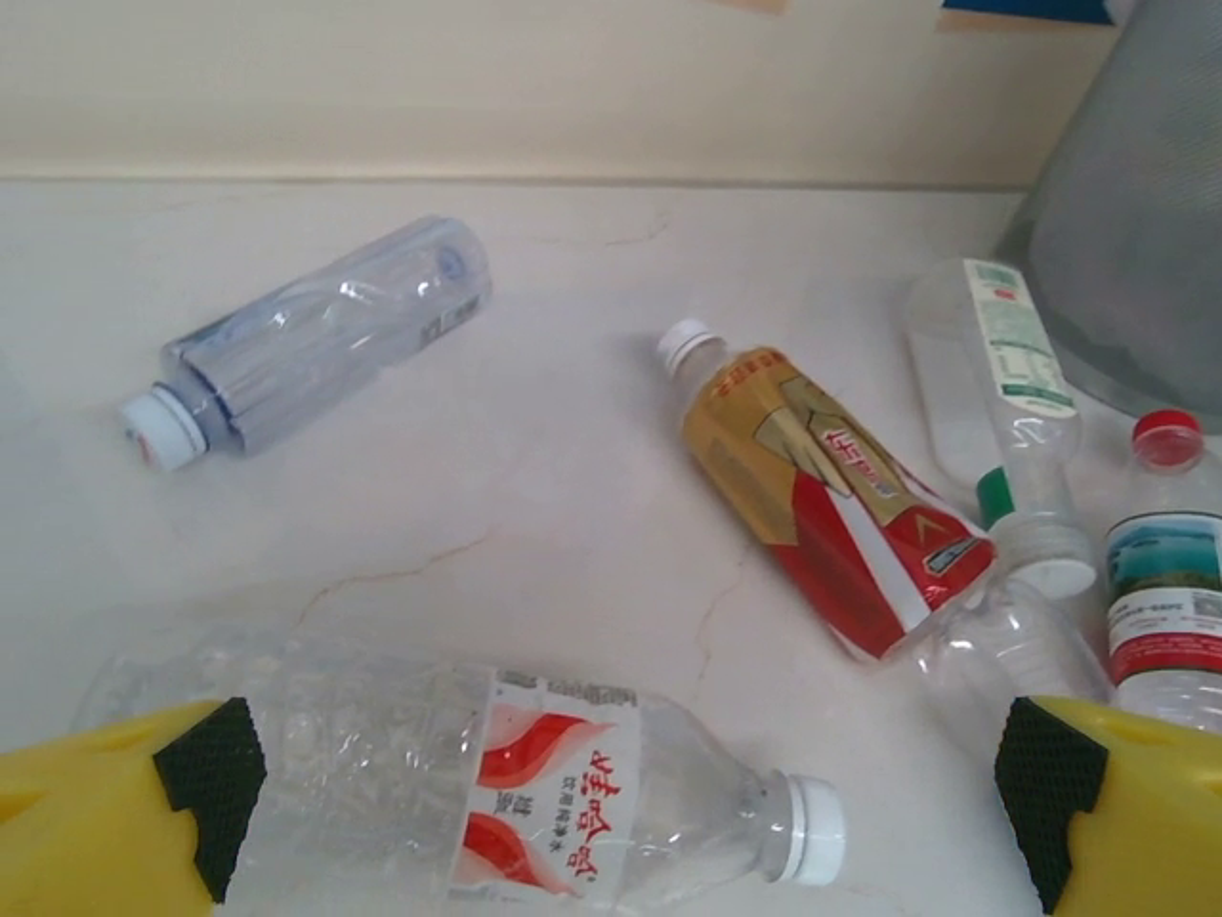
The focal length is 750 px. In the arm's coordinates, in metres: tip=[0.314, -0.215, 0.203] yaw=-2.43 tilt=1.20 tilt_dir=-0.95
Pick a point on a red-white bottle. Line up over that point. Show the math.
Red-white bottle: pixel (556, 784)
Spot straight below the gripper: below the image
Offset right in the image ≈ 0.007 m
Offset up in the image ≈ 0.036 m
Image right, in the arm's axes = (cos(yaw), sin(yaw)) = (cos(-2.43), sin(-2.43)) = (-0.757, -0.653)
Image up, in the arm's axes = (-sin(yaw), cos(yaw)) = (0.653, -0.757)
Move = offset right * image right + offset up * image up = 0.007 * (-0.757, -0.653) + 0.036 * (0.653, -0.757) = (0.018, -0.032) m
New position = tip + move = (0.314, -0.215) + (0.018, -0.032) = (0.332, -0.247) m
Distance to move = sqrt(0.018^2 + (-0.032)^2) = 0.037 m
Lined up already (within 0.02 m)? 0.037 >= 0.02, so no
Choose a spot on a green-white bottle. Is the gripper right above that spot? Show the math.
Green-white bottle: pixel (993, 383)
Spot straight below the gripper: below the image
Offset right in the image ≈ 0.219 m
Offset up in the image ≈ 0.243 m
Image right, in the arm's axes = (cos(yaw), sin(yaw)) = (cos(-2.43), sin(-2.43)) = (-0.757, -0.653)
Image up, in the arm's axes = (-sin(yaw), cos(yaw)) = (0.653, -0.757)
Move = offset right * image right + offset up * image up = 0.219 * (-0.757, -0.653) + 0.243 * (0.653, -0.757) = (-0.007, -0.327) m
New position = tip + move = (0.314, -0.215) + (-0.007, -0.327) = (0.307, -0.542) m
Distance to move = sqrt((-0.007)^2 + (-0.327)^2) = 0.327 m
Lined up (within 0.02 m)? 0.327 >= 0.02, so no
